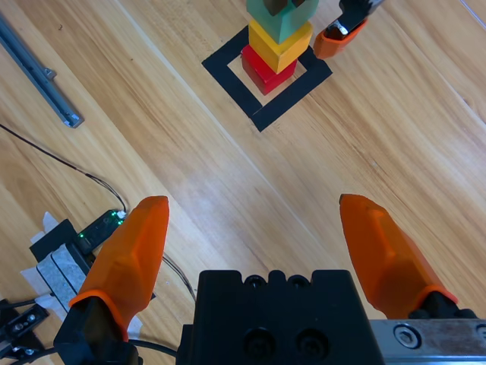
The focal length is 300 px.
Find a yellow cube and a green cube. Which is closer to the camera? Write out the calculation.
Yellow cube: pixel (277, 56), depth: about 24.8 cm
Green cube: pixel (281, 26), depth: about 21.3 cm
Comparison: 21.3 < 24.8
Closer to the camera: green cube
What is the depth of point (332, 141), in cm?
32.2
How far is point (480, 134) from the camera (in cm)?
31.5
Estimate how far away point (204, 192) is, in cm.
32.7
